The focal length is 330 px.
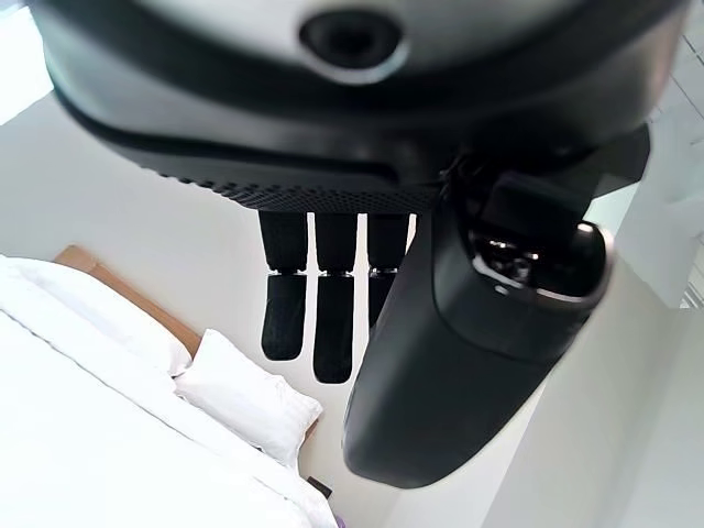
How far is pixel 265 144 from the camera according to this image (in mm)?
62

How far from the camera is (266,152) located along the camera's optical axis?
6.3 centimetres

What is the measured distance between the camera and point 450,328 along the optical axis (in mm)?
69

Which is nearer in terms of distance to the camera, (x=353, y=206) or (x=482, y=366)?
(x=482, y=366)

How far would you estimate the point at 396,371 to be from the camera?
0.08 meters

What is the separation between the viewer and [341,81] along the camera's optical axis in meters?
0.05

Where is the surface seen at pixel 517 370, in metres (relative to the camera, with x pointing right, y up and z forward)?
(0.029, -0.018, 0.065)

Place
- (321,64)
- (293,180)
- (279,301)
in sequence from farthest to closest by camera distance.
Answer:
(279,301) → (293,180) → (321,64)

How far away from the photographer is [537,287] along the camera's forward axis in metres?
0.06

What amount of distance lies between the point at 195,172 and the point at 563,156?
0.07 meters

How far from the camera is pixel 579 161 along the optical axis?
0.196 feet

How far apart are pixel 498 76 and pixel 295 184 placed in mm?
46

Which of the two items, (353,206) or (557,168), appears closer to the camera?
(557,168)

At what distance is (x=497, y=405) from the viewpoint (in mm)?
70

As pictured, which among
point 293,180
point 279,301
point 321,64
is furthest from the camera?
point 279,301

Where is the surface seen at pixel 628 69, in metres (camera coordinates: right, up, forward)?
(0.037, 0.029, 0.047)

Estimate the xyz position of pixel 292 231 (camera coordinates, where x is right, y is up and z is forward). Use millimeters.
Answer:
(-33, 20, 145)

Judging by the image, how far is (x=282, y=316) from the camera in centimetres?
14.4

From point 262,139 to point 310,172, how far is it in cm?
1.1

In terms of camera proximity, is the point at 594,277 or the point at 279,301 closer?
the point at 594,277

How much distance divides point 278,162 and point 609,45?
0.179 ft

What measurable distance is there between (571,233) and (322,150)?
5.0cm

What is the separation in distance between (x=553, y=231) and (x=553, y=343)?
0.02 meters
